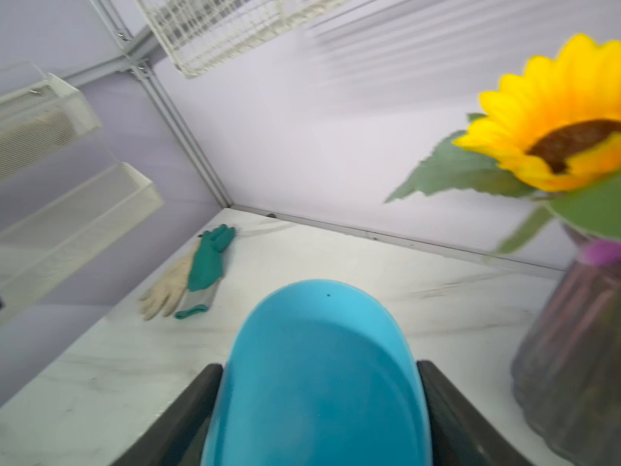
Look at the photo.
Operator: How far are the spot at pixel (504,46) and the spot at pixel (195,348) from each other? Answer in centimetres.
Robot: Approx. 52.7 cm
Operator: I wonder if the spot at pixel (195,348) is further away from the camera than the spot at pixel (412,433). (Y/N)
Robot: Y
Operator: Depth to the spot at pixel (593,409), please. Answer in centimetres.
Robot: Approx. 15.5 cm
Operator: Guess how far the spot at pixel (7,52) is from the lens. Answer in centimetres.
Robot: Approx. 46.0 cm
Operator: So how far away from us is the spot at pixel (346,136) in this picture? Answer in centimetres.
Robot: Approx. 39.4 cm
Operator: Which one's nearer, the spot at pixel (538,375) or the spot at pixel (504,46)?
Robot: The spot at pixel (538,375)
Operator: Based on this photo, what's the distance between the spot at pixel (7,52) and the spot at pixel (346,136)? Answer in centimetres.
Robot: Approx. 60.7 cm
